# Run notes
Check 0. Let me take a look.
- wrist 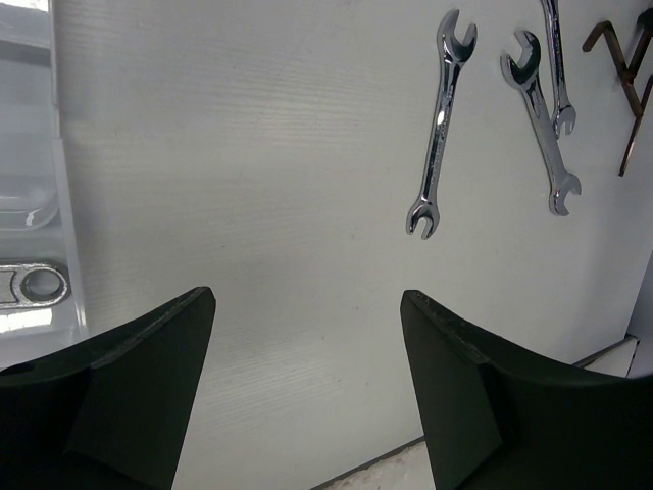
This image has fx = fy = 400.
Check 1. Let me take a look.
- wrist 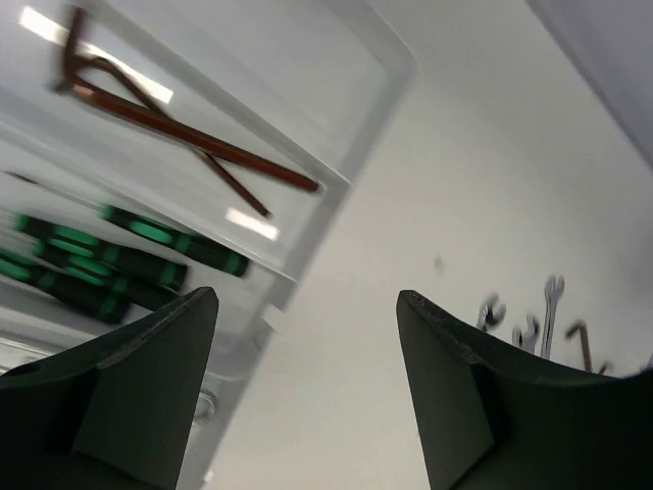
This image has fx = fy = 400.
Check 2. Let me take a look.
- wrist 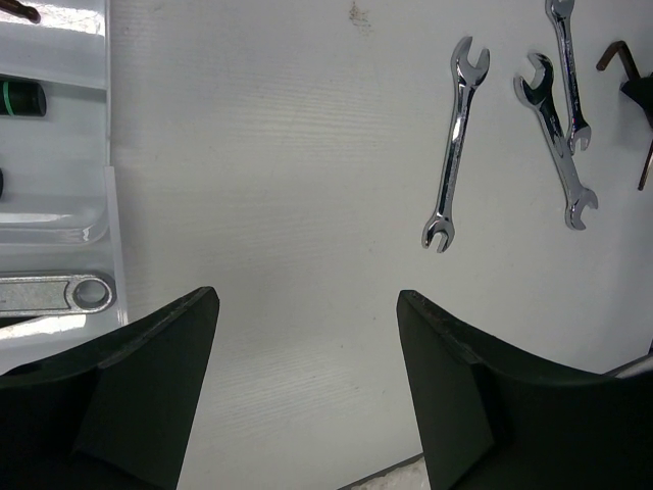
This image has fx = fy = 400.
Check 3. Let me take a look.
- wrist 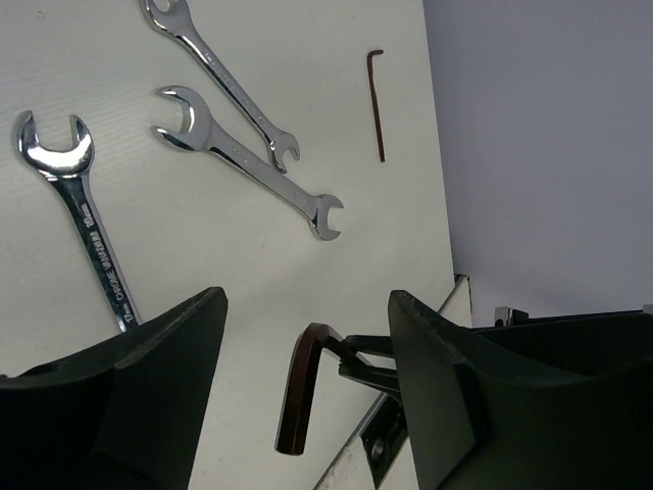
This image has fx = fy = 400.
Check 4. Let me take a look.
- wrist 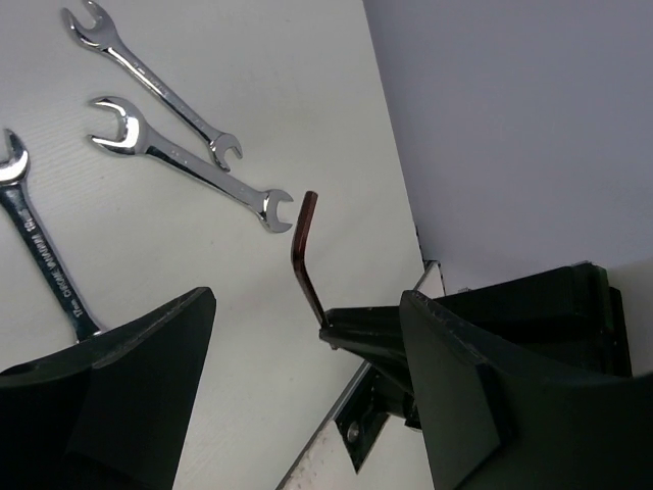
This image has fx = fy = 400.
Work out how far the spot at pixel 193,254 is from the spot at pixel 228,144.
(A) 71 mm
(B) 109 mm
B
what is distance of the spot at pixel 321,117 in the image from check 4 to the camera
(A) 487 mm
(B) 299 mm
A
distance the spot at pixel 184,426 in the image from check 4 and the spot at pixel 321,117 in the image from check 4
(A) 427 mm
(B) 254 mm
A
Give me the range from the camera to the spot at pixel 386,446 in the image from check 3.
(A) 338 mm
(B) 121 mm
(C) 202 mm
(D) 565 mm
D
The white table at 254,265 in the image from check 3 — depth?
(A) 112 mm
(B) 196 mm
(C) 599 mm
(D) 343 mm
D
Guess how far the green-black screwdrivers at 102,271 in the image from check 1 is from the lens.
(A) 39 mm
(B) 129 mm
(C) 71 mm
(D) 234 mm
D
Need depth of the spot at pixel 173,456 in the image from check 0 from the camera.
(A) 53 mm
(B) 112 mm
B
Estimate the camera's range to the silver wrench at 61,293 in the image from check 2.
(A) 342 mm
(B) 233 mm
B
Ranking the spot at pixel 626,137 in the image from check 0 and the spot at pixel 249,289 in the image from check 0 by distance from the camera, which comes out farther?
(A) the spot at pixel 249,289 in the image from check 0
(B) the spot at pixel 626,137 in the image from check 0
B
